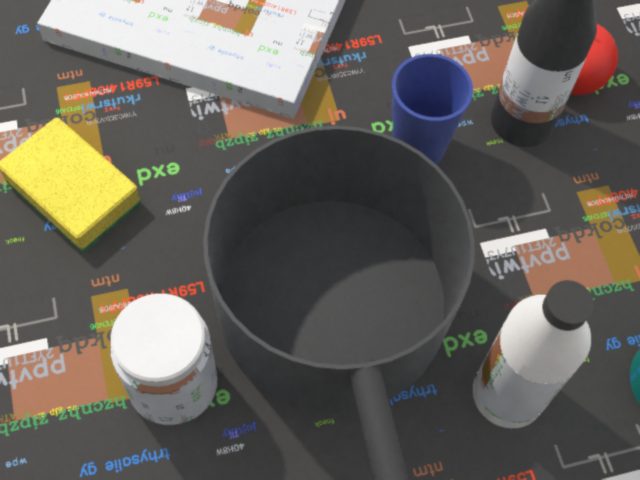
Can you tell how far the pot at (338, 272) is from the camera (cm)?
around 82.4 centimeters
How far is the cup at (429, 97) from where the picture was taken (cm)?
around 85.8 centimeters
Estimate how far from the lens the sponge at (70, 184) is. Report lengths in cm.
around 82.4 centimeters
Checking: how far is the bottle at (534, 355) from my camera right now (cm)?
around 64.9 centimeters
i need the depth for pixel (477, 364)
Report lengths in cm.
around 79.6 centimeters
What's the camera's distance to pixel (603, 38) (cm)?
around 87.4 centimeters
